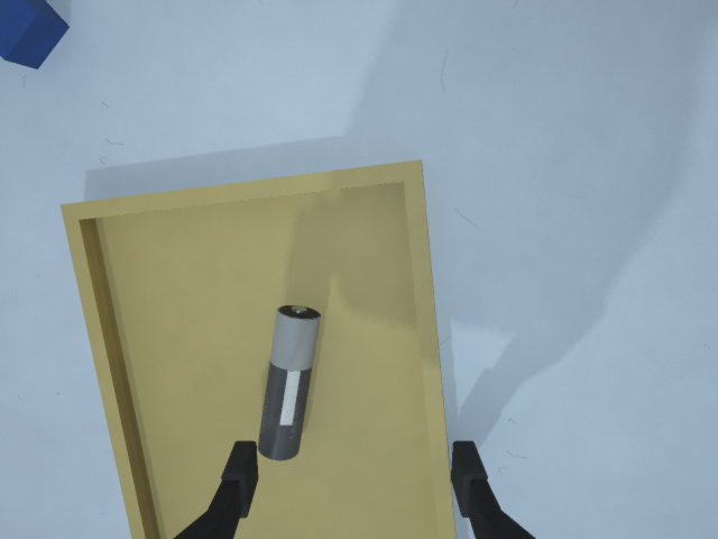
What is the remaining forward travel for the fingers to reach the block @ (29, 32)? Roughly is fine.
3 centimetres
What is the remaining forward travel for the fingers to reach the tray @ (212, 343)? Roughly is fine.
2 centimetres
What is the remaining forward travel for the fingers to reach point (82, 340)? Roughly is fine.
3 centimetres
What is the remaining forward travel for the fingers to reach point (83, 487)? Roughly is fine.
3 centimetres
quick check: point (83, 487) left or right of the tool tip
left
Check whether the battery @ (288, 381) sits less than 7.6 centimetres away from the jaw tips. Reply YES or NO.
YES
